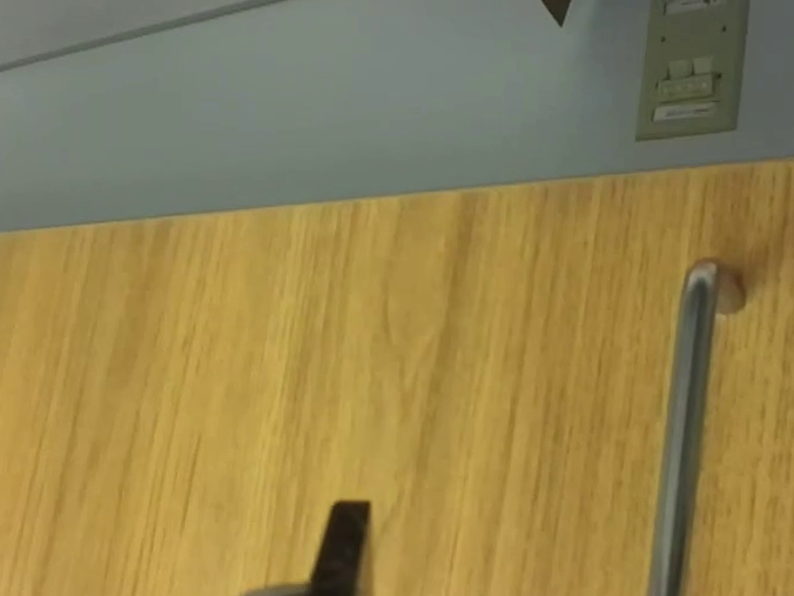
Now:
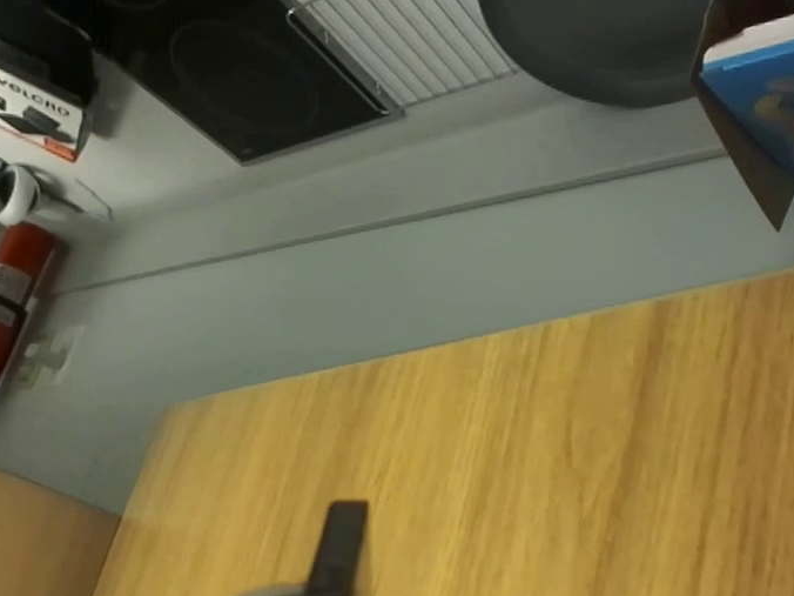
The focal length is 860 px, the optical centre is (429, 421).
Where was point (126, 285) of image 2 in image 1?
out of view
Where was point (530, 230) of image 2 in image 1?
[314, 33]
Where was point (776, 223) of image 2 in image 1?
[559, 18]
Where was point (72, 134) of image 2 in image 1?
out of view
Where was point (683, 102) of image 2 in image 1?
out of view
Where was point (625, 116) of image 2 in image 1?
out of view
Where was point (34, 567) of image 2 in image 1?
out of view
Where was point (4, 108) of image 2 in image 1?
out of view
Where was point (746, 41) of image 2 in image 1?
out of view
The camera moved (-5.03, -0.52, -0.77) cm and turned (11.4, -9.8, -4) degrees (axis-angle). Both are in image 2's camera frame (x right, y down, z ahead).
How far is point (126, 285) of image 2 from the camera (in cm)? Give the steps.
In image 1: out of view, so can't triangulate
Estimated depth ≈ 156.0 cm
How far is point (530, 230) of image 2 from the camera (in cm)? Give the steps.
In image 1: (314, 33)
Lens distortion: small
Without the rotation = (314, 33) rotated by (-11.4, 9.8, 4) degrees = (484, 225)
Shift in x = 484 - 530 = -46 px
Pixels from centre = 484 - 429 = 55 px
Depth = (focal length · move right - pixels from centre · move ahead) / shift = (860 · (-5.03) - 55 · (-0.77)) / (-46) = (-4325.8 - (-42.35)) / (-46) = -4283.45 / (-46) = 93.1 cm
